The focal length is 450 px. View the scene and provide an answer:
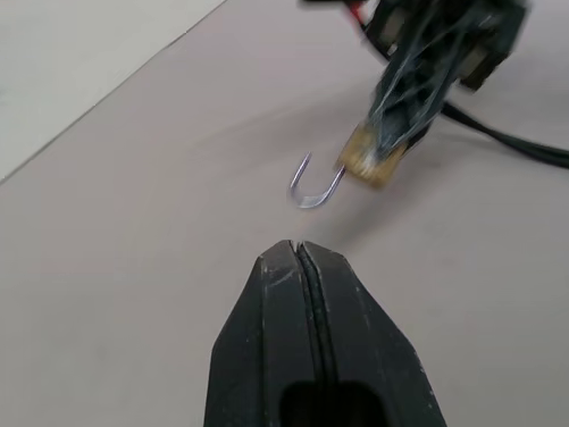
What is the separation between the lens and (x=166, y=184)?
0.891 feet

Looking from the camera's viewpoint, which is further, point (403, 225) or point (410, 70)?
point (403, 225)

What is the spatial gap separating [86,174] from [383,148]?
0.647 ft

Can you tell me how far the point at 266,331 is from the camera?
6.5 cm

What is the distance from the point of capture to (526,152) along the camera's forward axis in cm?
26.6

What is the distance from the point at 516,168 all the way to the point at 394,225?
0.276 feet

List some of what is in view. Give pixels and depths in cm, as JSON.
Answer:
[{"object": "padlock", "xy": [373, 162], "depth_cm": 19.1}]

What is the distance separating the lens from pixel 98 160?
29.9cm

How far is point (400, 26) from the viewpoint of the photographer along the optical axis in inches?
8.53

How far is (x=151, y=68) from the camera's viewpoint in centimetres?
39.7

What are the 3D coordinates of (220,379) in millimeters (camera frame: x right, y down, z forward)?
(-9, 23, 61)

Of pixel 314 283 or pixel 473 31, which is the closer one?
pixel 314 283

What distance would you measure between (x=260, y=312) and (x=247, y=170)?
0.698 ft

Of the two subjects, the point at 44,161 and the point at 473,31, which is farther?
the point at 44,161

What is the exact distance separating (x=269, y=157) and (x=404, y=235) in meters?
0.10

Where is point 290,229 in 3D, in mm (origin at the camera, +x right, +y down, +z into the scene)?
(3, 9, 237)

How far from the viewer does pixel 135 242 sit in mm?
236

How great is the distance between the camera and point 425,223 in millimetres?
234
